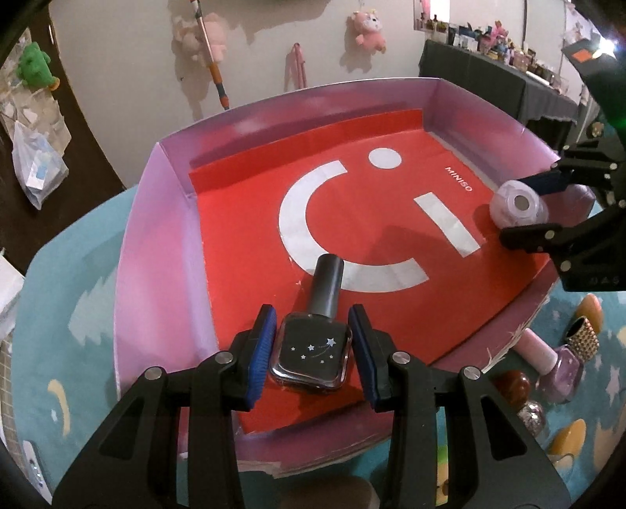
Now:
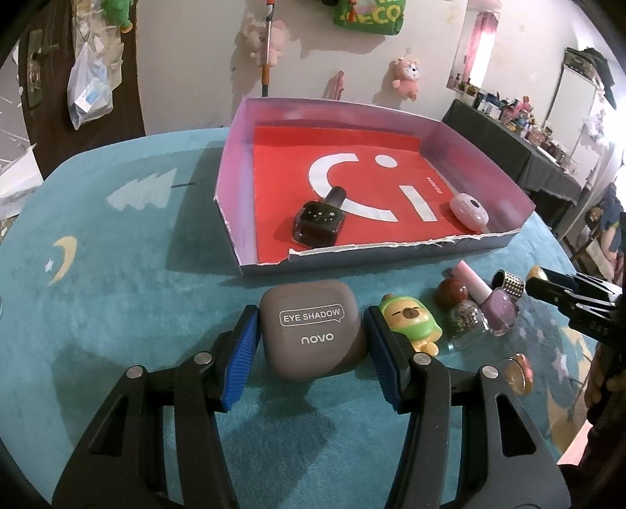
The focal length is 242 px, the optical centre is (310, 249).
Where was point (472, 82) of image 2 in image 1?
[439, 19]
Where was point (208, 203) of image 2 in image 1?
hidden
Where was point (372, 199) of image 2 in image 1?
[383, 246]
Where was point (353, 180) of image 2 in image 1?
[346, 213]
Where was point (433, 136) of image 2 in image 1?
[433, 100]
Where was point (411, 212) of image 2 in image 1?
[442, 247]
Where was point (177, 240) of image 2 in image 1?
hidden
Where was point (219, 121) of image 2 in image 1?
hidden
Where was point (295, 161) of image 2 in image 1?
[257, 205]
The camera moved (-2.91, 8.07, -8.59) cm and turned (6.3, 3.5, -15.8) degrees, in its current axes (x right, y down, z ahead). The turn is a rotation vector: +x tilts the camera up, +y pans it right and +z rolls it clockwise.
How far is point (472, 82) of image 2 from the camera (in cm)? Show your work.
Match in image 1: (439, 19)
Lens distortion: too large to triangulate
Estimated depth ≈ 101.0 cm
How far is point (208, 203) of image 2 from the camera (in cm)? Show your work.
Match in image 1: hidden, so can't triangulate
Estimated depth ≈ 21.6 cm
